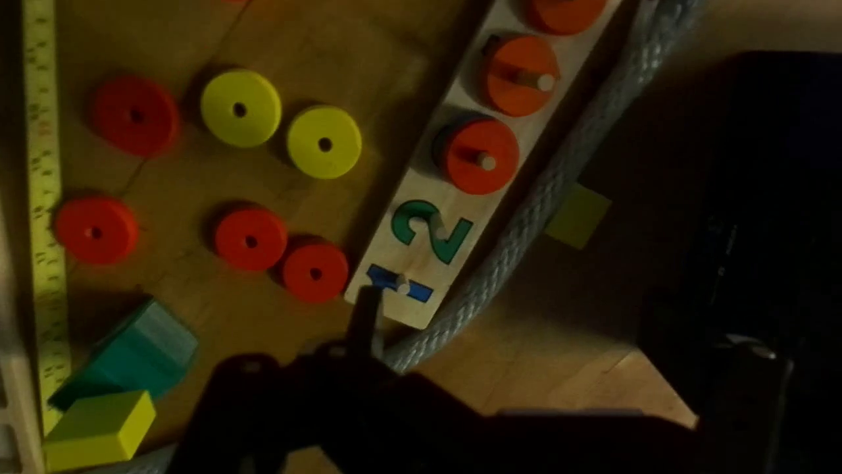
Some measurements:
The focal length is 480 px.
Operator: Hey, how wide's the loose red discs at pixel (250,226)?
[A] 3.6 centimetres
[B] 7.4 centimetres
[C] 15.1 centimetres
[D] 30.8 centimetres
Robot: A
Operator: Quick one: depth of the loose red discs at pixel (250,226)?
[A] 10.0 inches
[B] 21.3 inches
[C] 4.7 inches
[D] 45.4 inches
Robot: A
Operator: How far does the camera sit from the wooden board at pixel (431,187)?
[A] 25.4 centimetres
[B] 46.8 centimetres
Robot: A
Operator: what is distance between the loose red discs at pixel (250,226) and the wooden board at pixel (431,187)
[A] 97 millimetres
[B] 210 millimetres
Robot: A
